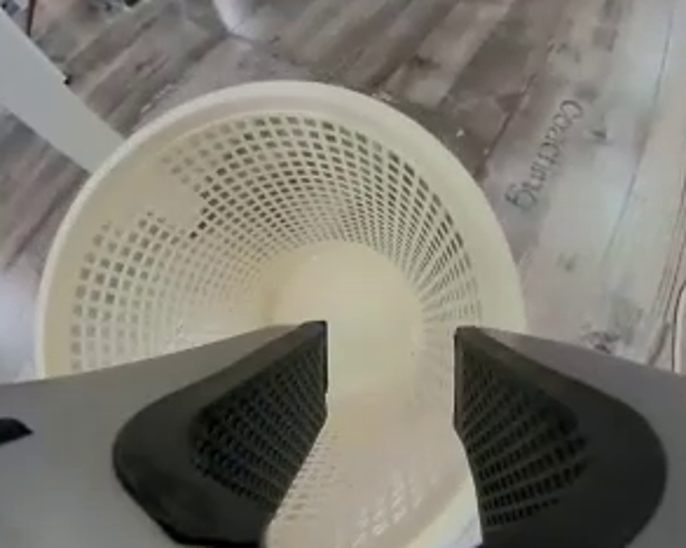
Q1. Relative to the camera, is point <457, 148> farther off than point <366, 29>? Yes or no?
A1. no

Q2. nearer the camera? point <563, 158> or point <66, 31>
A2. point <563, 158>

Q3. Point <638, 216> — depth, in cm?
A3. approximately 35.9 cm

